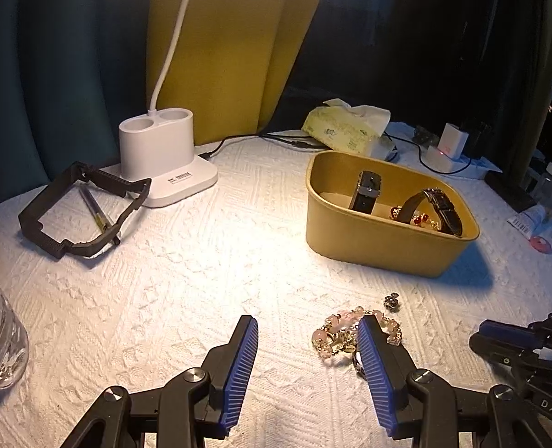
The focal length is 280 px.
How much further from the lens than the spot at pixel (300, 268) is the spot at pixel (258, 228)? A rough figure will do. Answer in a sentence. -> Along the optical axis, the spot at pixel (258, 228) is offset behind the spot at pixel (300, 268) by 35 millimetres.
Quick one: depth of the spot at pixel (103, 80)? A rough figure will do. Answer in a sentence. -> The camera is separated from the spot at pixel (103, 80) by 264 millimetres.
In terms of distance from the camera, by what margin does the spot at pixel (434, 137) exceed the spot at pixel (96, 335)? A rough figure will do. Answer in a sentence. -> The spot at pixel (434, 137) is farther from the camera than the spot at pixel (96, 335) by 367 millimetres.
Estimate the camera's range to the spot at pixel (280, 23). A rough figure will do. Answer in a sentence. -> The spot at pixel (280, 23) is at a depth of 316 millimetres.
what is distance of the spot at pixel (354, 128) to the camera
A rough figure will do. Answer in a sentence. -> The spot at pixel (354, 128) lies at roughly 373 millimetres from the camera.
